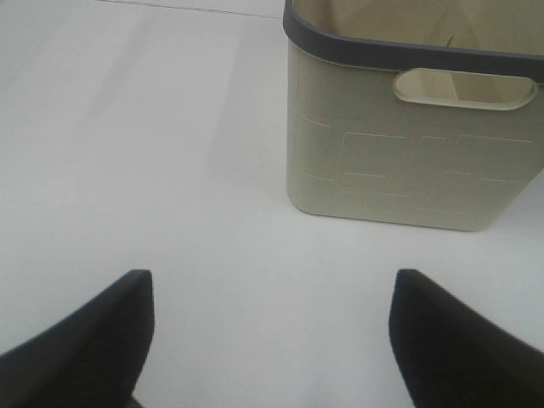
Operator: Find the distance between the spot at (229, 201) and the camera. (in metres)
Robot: 0.429
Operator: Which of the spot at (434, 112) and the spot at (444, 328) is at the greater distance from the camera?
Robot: spot at (434, 112)
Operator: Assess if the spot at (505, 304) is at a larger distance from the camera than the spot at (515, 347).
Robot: Yep.
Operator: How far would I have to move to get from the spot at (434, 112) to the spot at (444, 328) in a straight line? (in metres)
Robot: 0.239
